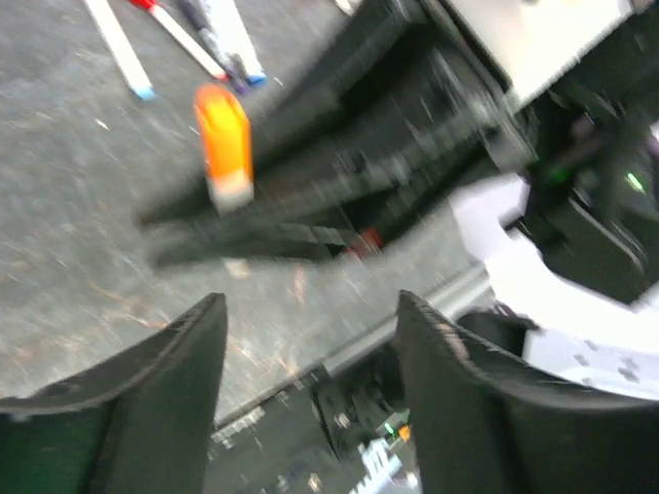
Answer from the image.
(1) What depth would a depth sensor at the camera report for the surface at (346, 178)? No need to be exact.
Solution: Its depth is about 0.15 metres.
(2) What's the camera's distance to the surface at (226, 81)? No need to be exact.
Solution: About 0.39 metres.
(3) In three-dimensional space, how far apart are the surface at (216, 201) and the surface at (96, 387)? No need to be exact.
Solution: That's roughly 0.09 metres.
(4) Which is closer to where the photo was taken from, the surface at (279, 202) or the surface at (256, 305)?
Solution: Closer: the surface at (279, 202)
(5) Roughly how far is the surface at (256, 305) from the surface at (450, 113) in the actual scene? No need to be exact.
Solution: Close to 0.26 metres.
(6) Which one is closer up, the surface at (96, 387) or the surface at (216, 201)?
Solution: The surface at (96, 387) sits closer.
